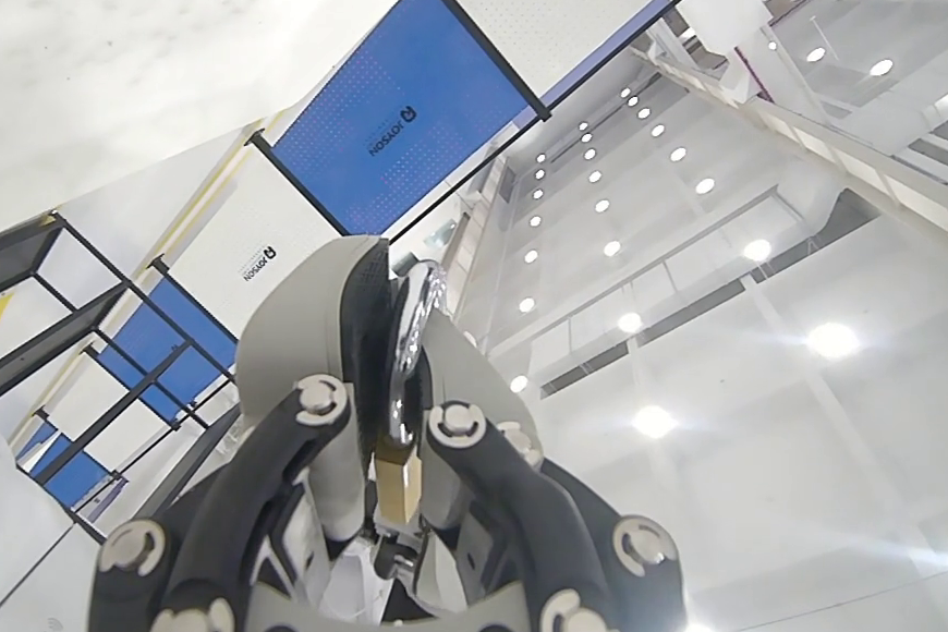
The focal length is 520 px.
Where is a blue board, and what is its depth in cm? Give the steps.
Position in the image: (418, 97)
Endpoints: (308, 190), (481, 45)
Apparent size = sqrt((481 - 308)**2 + (190 - 45)**2) = 226 px
Actual size ~ 148.6 cm
Distance from the camera = focal length * actual size / apparent size = 520 * 148.6 / 226 = 341.9 cm
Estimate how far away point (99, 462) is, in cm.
588.9
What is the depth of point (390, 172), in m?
3.47
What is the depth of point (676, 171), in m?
11.13
